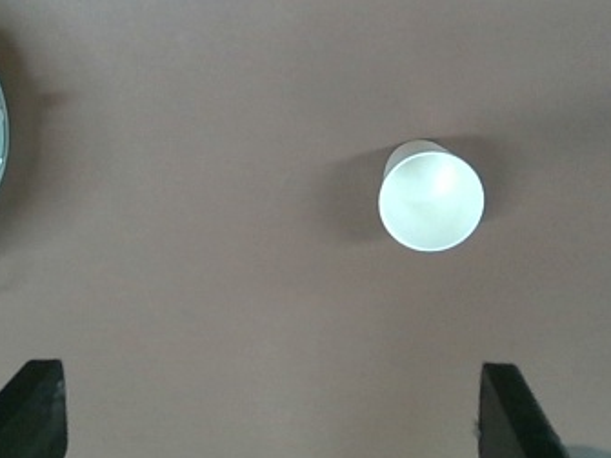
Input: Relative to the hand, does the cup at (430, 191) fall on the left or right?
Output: right
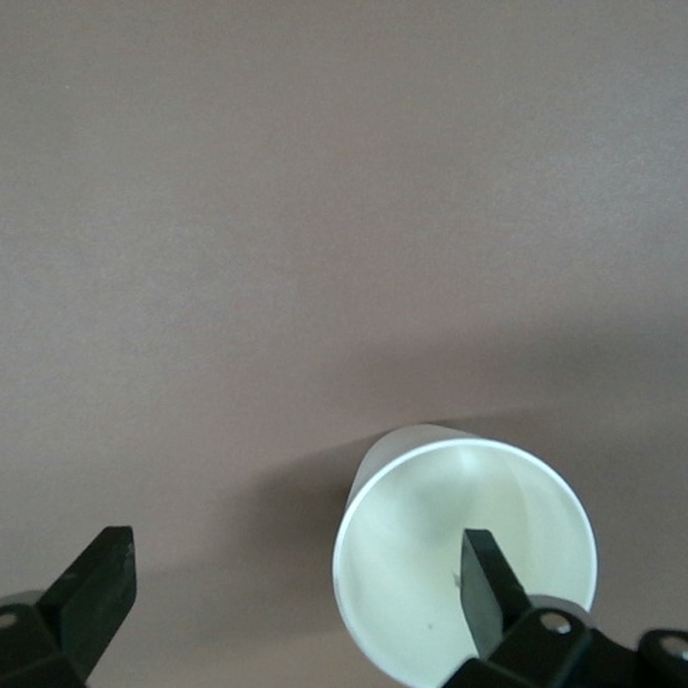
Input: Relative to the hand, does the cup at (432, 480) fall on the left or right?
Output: right
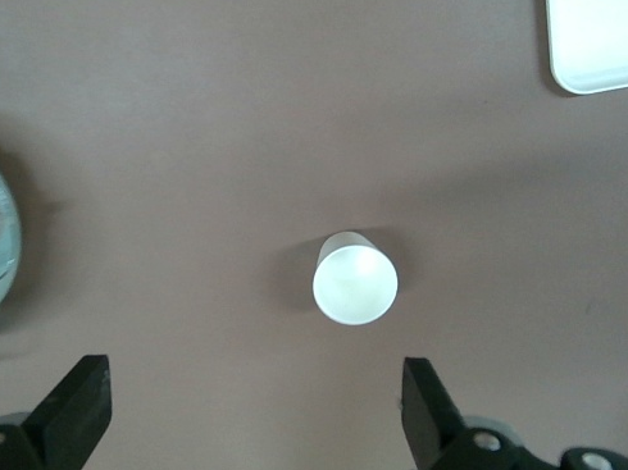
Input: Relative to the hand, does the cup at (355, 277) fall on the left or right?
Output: right
